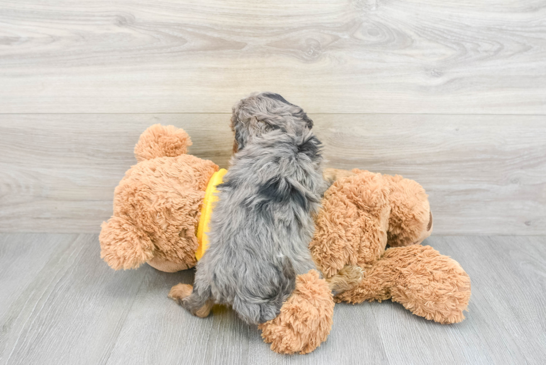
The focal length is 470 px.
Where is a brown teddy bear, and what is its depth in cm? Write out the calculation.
Pixel: (333, 244)
Opposite edges: (116, 199), (469, 283)
Size in pixels = √((469 − 116)² + (283 − 199)²) = 363 px
True size ≈ 47.9 cm
Distance from the camera = focal length × true size ÷ size in pixels = 470 × 47.9 ÷ 363 = 62.0 cm
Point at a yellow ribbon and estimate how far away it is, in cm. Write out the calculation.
Pixel: (207, 212)
Opposite edges: (197, 259), (219, 169)
Size in pixels = √((219 − 197)² + (259 − 169)²) = 93 px
True size ≈ 12.2 cm
Distance from the camera = focal length × true size ÷ size in pixels = 470 × 12.2 ÷ 93 = 61.7 cm
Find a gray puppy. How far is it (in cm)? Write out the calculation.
Pixel: (262, 213)
Opposite edges: (239, 315), (286, 101)
Size in pixels = √((286 − 239)² + (315 − 101)²) = 219 px
True size ≈ 26.2 cm
Distance from the camera = focal length × true size ÷ size in pixels = 470 × 26.2 ÷ 219 = 56.2 cm
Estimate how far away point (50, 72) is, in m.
0.69
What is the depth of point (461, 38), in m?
0.68
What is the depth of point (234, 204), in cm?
55.7
